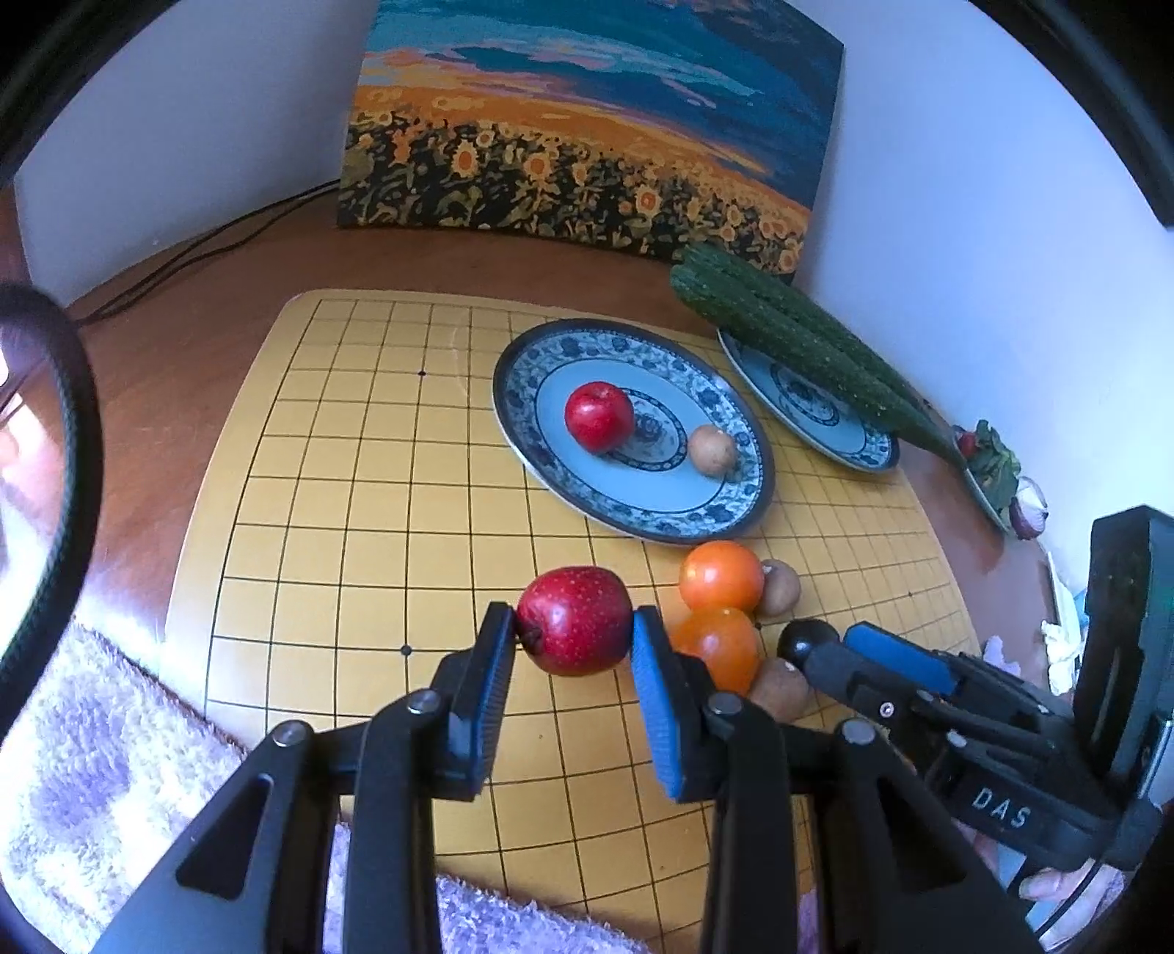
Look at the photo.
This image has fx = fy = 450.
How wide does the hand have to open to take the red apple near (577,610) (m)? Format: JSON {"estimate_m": 0.03}
